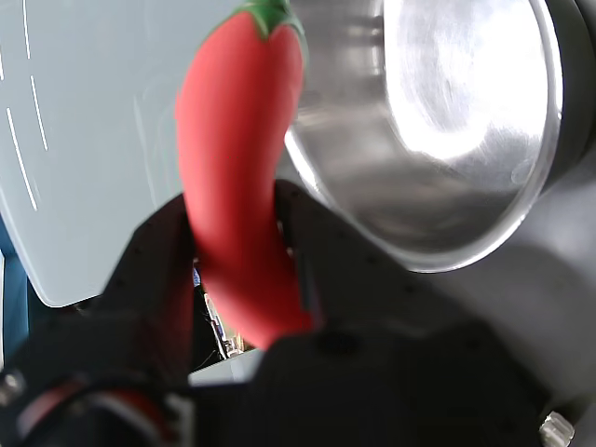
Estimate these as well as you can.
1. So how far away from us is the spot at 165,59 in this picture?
41.2 centimetres
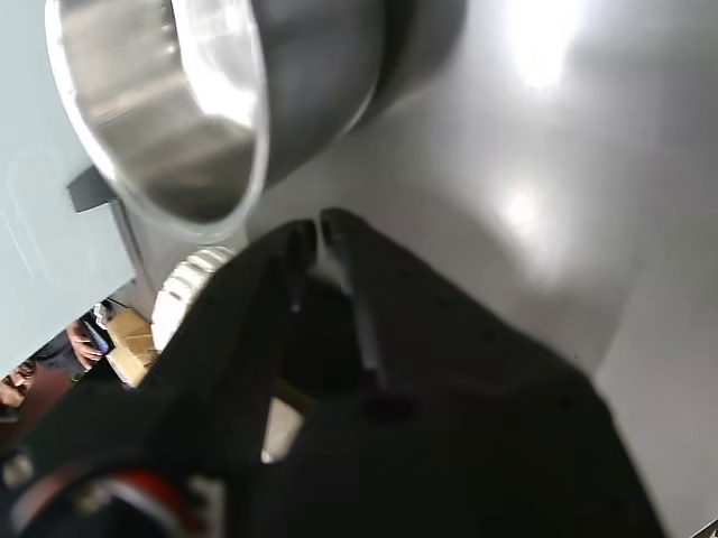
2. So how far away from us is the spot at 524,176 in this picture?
21.7 centimetres
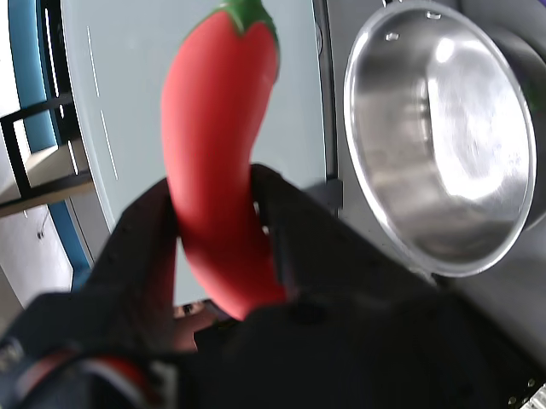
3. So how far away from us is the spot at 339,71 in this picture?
49.7 centimetres
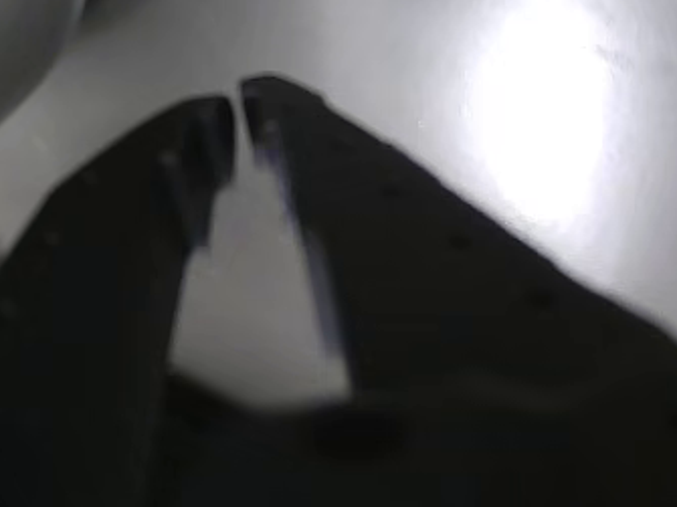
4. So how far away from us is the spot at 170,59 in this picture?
18.5 centimetres
